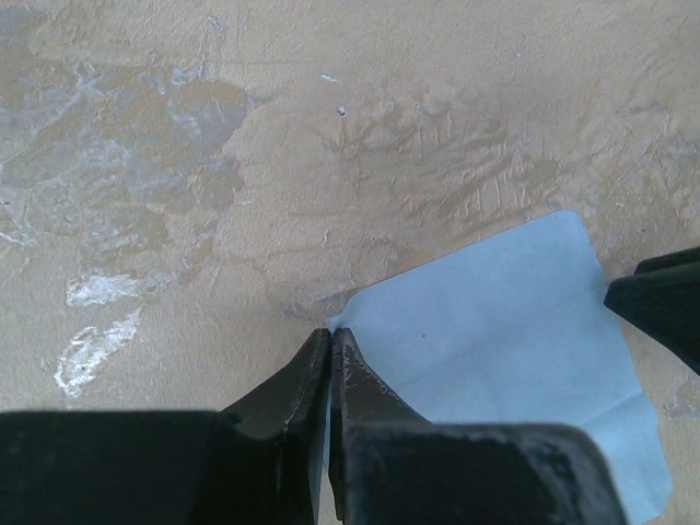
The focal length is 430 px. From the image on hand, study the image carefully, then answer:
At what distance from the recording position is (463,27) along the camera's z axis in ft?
0.563

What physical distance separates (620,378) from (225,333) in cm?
16.4

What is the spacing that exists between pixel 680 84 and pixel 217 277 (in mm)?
223

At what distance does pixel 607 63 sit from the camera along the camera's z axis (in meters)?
0.187

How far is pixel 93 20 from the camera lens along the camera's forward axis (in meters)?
0.141

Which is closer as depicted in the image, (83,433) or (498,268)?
(83,433)

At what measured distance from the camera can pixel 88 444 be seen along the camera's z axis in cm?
3.2

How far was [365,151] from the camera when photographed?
160 mm

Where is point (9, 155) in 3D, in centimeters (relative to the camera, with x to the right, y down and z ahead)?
(-11.0, -3.5, 13.4)

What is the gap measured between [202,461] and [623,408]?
0.659ft

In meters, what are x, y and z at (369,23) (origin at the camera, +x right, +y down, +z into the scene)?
(0.005, -0.094, 0.163)

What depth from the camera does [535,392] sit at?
17.1 centimetres

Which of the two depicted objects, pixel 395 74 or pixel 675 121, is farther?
pixel 675 121

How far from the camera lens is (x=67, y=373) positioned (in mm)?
135

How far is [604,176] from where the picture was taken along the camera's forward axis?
184 mm

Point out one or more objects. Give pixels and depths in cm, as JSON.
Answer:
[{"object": "blue cloth", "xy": [492, 328], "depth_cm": 16.9}]

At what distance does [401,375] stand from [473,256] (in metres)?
0.054

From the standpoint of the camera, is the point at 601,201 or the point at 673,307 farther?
the point at 601,201
